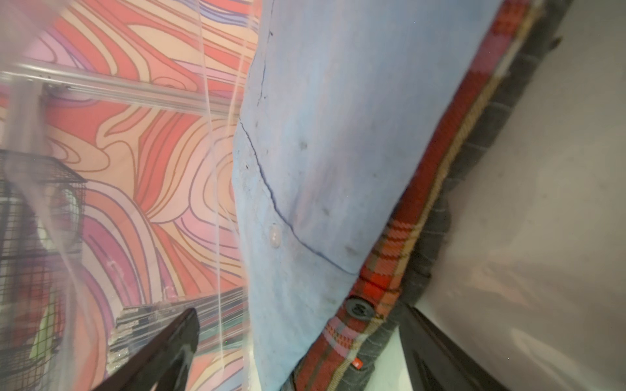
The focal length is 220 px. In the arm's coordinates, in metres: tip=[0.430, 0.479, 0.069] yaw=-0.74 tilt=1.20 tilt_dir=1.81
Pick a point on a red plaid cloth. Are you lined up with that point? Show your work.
Red plaid cloth: at (318, 373)
Spot straight below the gripper: (324, 316)
Offset right in the picture ≈ -0.019 m
Offset up in the picture ≈ -0.037 m
Picture right, in the arm's axes = (cos(yaw), sin(yaw)) = (cos(-0.74), sin(-0.74)) = (0.738, -0.674)
Picture up, in the arm's axes = (-sin(yaw), cos(yaw)) = (0.674, 0.738)
Move = offset right * picture right + offset up * picture up = -0.019 * (0.738, -0.674) + (-0.037) * (0.674, 0.738) = (-0.039, -0.014) m
New position = tip + move = (0.430, 0.479) + (-0.039, -0.014) = (0.391, 0.465) m
Length of the move = sqrt((-0.039)^2 + (-0.014)^2) = 0.041 m
Lined up (within 0.02 m)? 0.041 >= 0.02, so no
